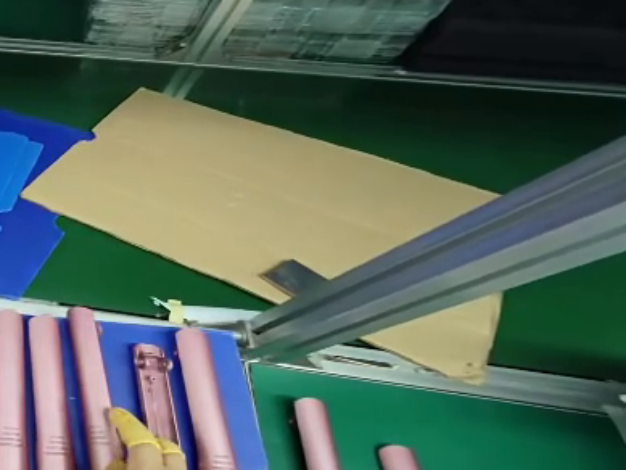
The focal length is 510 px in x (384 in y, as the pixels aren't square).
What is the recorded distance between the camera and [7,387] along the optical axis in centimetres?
39.1

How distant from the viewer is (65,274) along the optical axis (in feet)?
1.85

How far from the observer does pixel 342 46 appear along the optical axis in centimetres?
108.0

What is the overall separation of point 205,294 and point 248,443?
20.8 centimetres

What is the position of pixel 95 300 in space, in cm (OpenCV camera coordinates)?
(-17.2, 9.4, 56.1)

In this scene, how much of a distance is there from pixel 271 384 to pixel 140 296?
0.15 meters

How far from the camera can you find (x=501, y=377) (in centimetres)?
74.5

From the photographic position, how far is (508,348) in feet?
2.52

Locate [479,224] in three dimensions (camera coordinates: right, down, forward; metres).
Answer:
(0.081, -0.008, 0.433)

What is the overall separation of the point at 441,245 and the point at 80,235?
1.027 feet

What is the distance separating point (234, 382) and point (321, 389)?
13.9 centimetres

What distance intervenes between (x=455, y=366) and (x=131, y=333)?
0.35 meters

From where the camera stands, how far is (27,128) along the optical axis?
678mm

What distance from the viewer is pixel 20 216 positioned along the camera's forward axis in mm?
580

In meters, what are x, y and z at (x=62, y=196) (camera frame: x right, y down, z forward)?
(-0.234, -0.064, 0.632)

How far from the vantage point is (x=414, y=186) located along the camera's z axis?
926 mm

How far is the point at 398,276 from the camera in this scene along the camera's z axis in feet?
1.56
